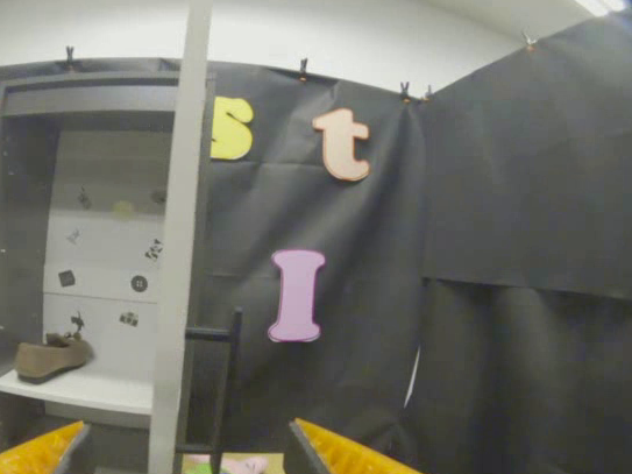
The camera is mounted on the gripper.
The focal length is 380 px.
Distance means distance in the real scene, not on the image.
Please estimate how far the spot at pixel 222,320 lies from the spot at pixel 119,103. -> Approximately 764mm
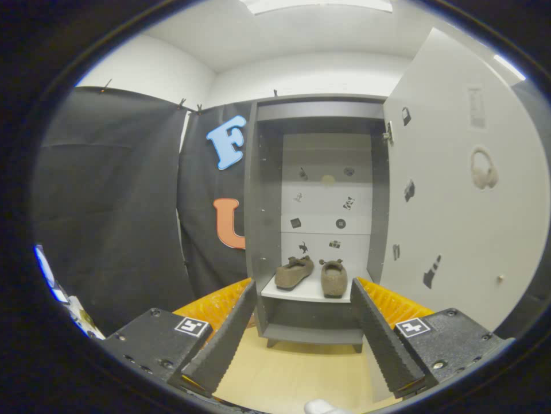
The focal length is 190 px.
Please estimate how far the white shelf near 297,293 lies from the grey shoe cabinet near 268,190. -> Approximately 376mm
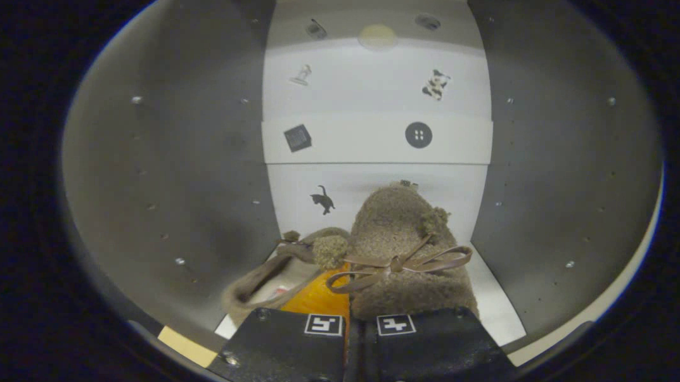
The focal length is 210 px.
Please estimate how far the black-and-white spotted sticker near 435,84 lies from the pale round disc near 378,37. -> Approximately 122mm
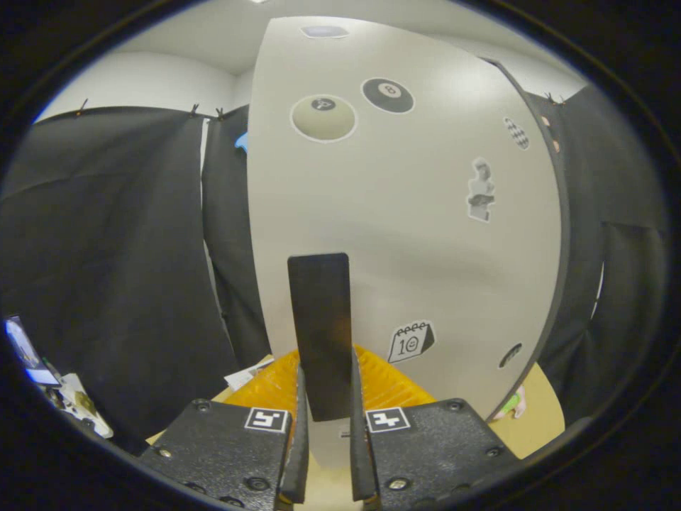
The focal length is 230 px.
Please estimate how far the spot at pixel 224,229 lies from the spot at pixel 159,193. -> Approximately 375mm
